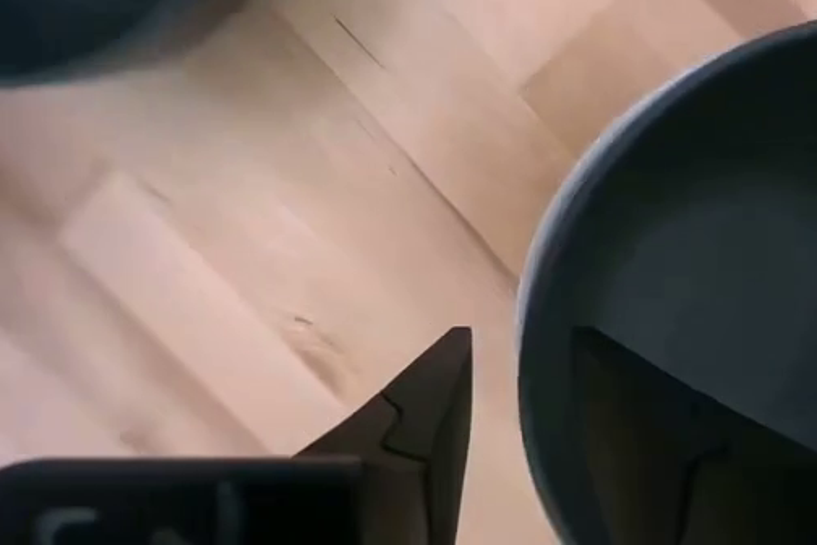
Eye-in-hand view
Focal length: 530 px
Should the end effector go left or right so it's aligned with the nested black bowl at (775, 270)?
right

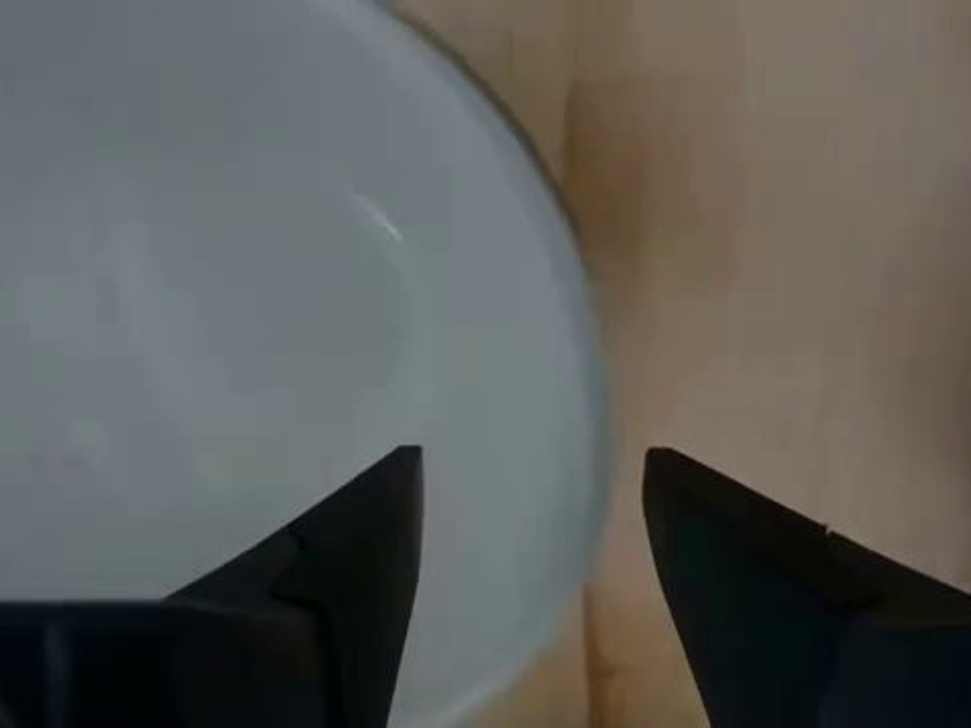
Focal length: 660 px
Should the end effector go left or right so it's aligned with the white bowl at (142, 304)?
left

